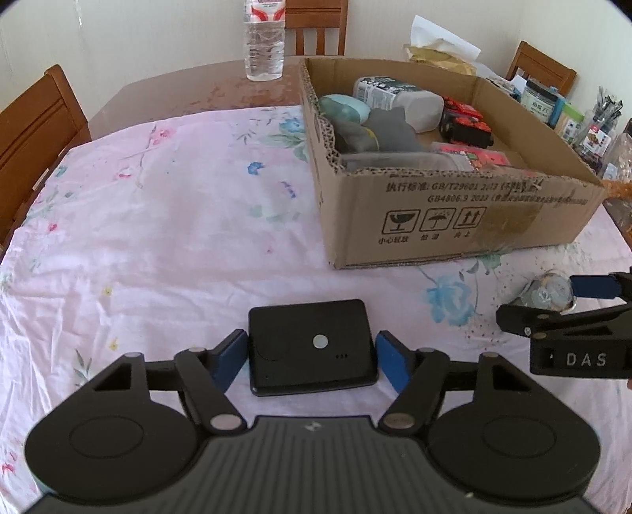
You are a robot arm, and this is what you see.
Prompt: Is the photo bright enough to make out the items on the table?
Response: Yes, the scene is well lit and the items on the table are easy to make out.

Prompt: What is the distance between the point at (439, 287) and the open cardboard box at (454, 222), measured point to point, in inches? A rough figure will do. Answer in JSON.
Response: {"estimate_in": 2}

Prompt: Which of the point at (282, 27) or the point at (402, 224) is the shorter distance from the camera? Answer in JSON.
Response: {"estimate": "point at (402, 224)"}

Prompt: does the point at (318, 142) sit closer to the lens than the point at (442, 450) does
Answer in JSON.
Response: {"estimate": false}

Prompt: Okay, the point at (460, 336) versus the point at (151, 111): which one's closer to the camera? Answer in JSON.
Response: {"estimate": "point at (460, 336)"}

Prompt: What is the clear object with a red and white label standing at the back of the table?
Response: A plastic water bottle

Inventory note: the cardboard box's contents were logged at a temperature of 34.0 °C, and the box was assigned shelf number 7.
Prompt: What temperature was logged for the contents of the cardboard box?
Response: The contents of the cardboard box were logged at 34.0 °C.

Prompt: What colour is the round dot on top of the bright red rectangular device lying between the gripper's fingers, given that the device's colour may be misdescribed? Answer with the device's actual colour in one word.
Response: Black

